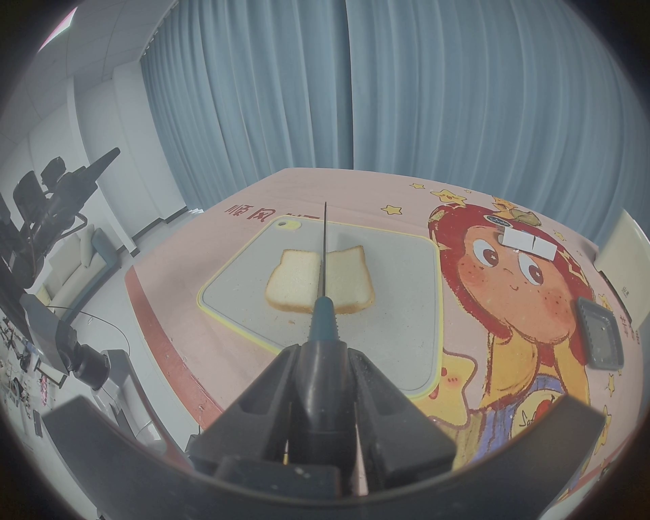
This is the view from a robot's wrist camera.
In reality, the bread slice is 0.05 m wide.
The distance of the knife from the bread slice is about 0.05 m.
Looking through the camera, the knife is about 0.20 m away.
